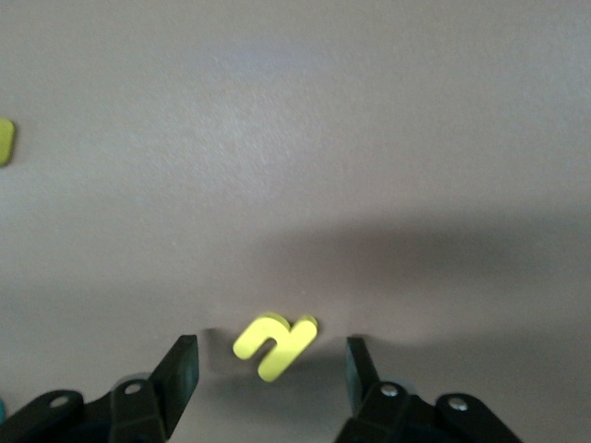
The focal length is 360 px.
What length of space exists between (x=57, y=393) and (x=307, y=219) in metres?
0.104

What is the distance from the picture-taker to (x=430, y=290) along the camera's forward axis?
150mm

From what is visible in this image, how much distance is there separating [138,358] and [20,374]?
0.210 feet

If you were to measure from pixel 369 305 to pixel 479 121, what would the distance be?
0.088 meters

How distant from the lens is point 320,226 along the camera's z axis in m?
0.153

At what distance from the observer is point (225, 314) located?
0.162 meters

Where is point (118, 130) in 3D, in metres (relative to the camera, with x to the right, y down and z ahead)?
(-0.081, -0.042, 0.161)

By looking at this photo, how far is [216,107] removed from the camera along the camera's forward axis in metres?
0.155

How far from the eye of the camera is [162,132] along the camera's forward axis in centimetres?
15.9

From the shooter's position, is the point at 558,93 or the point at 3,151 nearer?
the point at 558,93

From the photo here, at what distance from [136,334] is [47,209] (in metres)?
0.073

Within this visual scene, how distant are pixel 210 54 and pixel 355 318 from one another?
0.428ft

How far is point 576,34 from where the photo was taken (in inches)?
5.34

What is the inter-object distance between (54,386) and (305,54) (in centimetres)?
19.7

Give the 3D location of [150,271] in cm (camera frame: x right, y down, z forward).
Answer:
(-6.8, 2.3, 16.5)

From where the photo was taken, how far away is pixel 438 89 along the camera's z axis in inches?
5.64

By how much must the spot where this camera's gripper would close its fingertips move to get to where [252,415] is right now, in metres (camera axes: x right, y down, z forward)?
(-0.010, 0.029, 0.000)

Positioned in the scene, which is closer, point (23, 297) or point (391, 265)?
point (391, 265)

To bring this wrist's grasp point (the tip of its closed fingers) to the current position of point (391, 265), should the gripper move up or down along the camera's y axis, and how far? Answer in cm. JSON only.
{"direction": "up", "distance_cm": 4.2}

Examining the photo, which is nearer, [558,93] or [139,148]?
[558,93]

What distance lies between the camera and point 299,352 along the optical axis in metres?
0.152

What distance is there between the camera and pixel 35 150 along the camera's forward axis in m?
0.167

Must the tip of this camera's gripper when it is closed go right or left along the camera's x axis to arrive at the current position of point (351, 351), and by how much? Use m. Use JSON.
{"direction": "right", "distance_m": 0.032}

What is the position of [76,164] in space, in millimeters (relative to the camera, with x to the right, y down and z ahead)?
(-103, -27, 165)

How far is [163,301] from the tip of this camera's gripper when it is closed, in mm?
56
